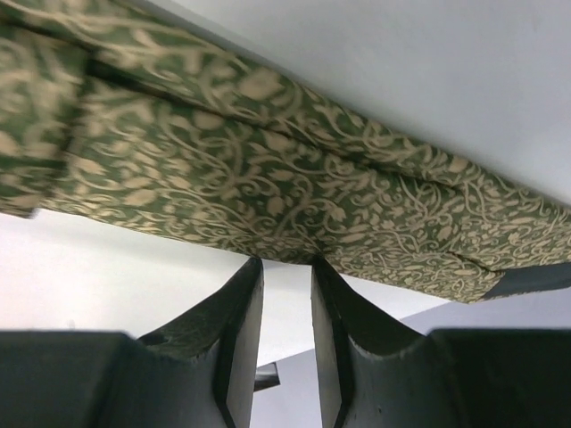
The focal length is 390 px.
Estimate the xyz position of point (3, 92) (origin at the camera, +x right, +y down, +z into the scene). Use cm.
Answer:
(-5.1, -2.2, 7.1)

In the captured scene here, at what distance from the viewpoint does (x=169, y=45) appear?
0.224 feet

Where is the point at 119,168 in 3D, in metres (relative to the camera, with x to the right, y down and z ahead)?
(-0.040, -0.011, 0.093)

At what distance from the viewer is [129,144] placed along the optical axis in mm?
86

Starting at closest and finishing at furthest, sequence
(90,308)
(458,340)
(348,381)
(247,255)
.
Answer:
(458,340)
(348,381)
(247,255)
(90,308)

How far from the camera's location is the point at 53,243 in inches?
5.11

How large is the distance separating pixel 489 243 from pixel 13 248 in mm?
168

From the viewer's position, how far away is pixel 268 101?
0.080 metres

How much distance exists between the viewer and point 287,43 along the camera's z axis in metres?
0.068

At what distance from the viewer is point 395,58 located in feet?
0.239

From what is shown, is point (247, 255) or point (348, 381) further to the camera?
point (247, 255)

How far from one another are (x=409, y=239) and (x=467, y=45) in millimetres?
74

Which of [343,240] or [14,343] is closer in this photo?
[14,343]

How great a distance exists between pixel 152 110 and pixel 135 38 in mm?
16

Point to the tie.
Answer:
(230,187)

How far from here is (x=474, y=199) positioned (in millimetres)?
118

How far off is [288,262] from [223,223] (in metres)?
0.038

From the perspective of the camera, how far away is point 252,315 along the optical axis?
11.1 cm
